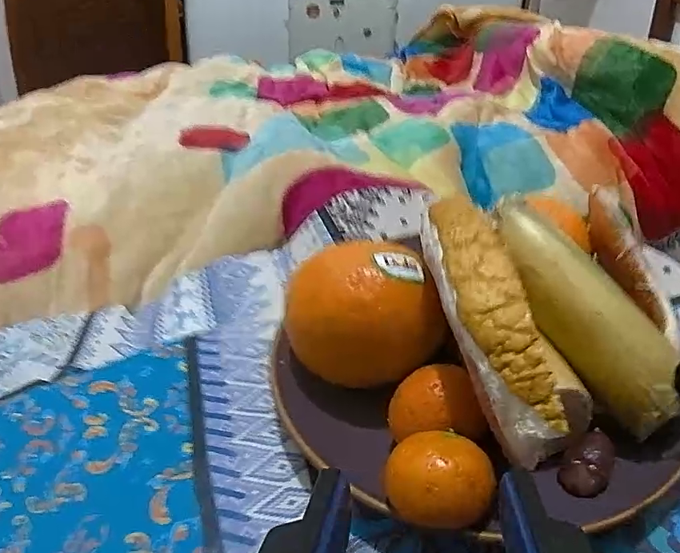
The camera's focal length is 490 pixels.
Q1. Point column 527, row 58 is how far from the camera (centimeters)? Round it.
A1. 71

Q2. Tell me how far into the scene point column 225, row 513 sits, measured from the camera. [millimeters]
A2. 169

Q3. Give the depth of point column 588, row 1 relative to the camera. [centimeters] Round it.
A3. 156

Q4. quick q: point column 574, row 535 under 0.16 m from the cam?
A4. Yes.

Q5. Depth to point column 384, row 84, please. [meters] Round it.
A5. 0.91

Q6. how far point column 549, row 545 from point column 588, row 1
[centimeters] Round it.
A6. 209

